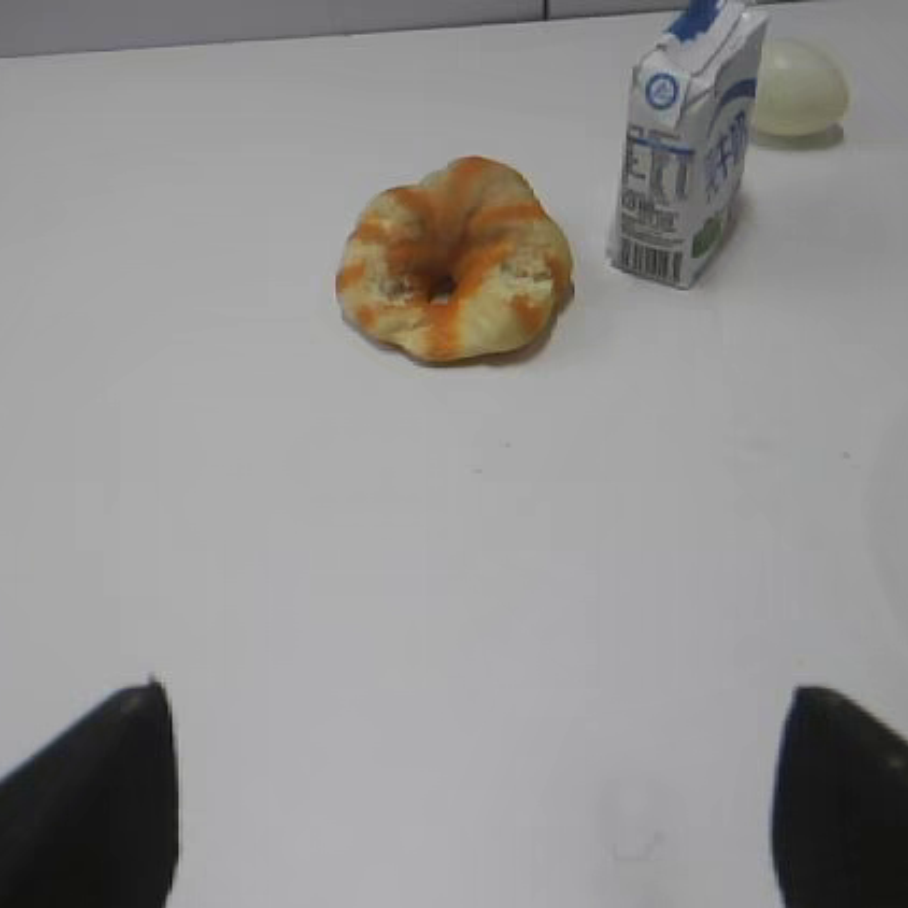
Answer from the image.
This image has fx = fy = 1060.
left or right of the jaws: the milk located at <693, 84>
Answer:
right
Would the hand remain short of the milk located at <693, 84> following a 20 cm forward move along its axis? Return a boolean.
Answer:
True
